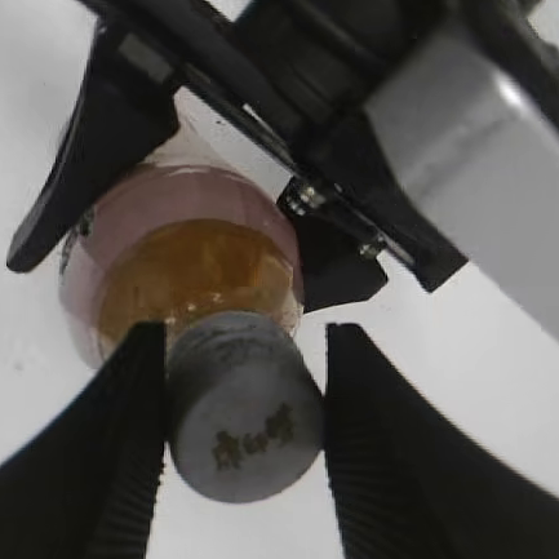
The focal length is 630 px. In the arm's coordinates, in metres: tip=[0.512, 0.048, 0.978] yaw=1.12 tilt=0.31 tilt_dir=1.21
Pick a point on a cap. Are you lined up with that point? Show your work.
Cap: pixel (245, 427)
Spot straight below the gripper: (248, 374)
Gap right in the picture: about -0.004 m
Gap up in the picture: about -0.003 m
Picture right, in the arm's axes = (cos(yaw), sin(yaw)) = (cos(1.12), sin(1.12)) = (0.436, 0.900)
Picture up, in the arm's axes = (-sin(yaw), cos(yaw)) = (-0.900, 0.436)
Move = gap right * picture right + gap up * picture up = -0.004 * (0.436, 0.900) + (-0.003) * (-0.900, 0.436) = (0.001, -0.005) m
Target = tip + move = (0.512, 0.048) + (0.001, -0.005) = (0.513, 0.043) m
Distance to move = sqrt(0.001^2 + (-0.005)^2) = 0.005 m
Lined up (within 0.02 m)? 0.005 < 0.02, so yes
